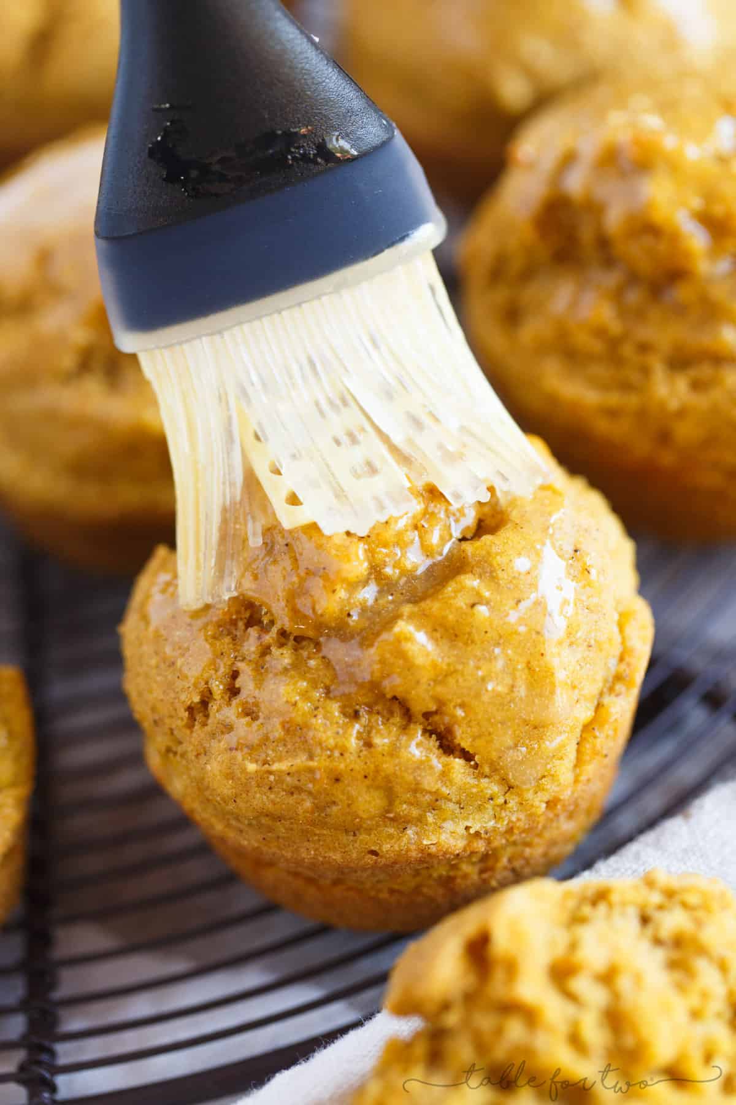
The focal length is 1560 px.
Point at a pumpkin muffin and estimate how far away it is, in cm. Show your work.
Position in the image: (396, 701)
Edges: (153, 773), (647, 622)
Span in the image = sqrt((647 - 153)^2 + (773 - 622)^2) = 517 px
Actual span ≈ 6.7 cm
Depth = focal length * actual span / span in the image = 1560 * 6.7 / 517 = 20.2 cm
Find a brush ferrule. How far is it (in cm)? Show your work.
Position in the image: (269, 251)
Edges: (107, 307), (428, 194)
Span in the image = sqrt((428 - 107)^2 + (307 - 194)^2) = 340 px
Actual span ≈ 4.2 cm
Depth = focal length * actual span / span in the image = 1560 * 4.2 / 340 = 19.3 cm
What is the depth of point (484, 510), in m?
0.21
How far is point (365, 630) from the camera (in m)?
0.20
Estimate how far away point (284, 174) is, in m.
0.19
